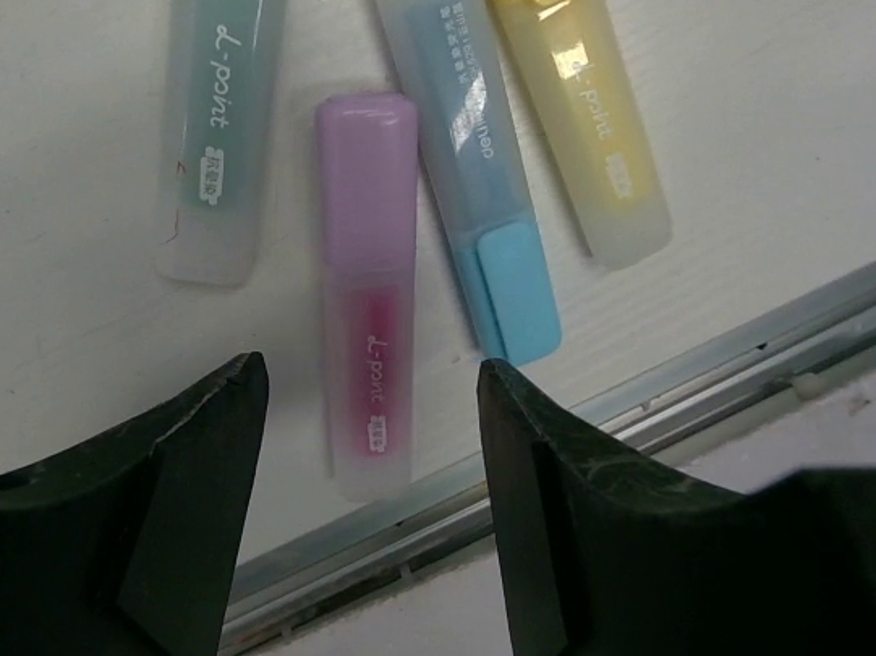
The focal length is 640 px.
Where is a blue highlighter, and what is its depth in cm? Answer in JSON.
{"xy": [467, 148], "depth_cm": 15.3}
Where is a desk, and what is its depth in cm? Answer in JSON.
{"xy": [17, 148], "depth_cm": 14.6}
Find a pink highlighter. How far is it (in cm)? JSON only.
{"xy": [366, 277], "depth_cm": 15.7}
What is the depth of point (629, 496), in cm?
6.9
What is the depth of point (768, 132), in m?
0.180
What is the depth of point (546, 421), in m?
0.101
